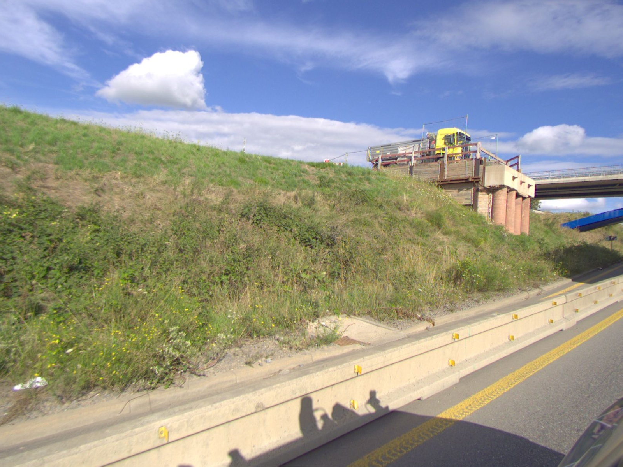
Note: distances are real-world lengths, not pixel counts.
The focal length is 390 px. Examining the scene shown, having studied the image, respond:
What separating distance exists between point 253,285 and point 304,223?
633 centimetres

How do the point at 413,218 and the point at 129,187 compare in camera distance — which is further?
the point at 413,218

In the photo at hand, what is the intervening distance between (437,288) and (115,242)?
658 centimetres

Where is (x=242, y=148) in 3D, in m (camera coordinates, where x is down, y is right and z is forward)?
(-4.55, -3.85, 21.41)

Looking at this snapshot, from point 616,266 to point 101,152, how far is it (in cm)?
2209

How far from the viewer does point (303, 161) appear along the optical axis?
876 inches

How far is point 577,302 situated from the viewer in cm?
687

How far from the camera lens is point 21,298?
210 inches

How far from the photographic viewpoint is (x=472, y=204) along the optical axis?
26140 mm

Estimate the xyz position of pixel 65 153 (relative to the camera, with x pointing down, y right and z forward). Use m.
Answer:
(-2.63, -8.35, 12.77)

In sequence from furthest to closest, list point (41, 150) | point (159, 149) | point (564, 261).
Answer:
point (159, 149)
point (564, 261)
point (41, 150)

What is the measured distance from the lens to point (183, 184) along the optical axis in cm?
1430

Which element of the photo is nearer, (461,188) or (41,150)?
(41,150)

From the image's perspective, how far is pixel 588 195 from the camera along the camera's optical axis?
52.7 metres

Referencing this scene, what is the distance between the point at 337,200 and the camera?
56.3 ft

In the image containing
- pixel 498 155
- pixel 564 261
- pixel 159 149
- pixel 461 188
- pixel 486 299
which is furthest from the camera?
pixel 498 155

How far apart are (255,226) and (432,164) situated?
2124 centimetres

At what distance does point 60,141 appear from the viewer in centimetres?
1313

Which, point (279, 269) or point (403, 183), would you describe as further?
point (403, 183)

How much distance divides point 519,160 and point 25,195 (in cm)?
3018

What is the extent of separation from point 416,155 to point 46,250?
2735 centimetres

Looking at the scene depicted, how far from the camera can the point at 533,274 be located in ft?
38.5

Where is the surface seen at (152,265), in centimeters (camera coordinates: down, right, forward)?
(46, -237, 566)
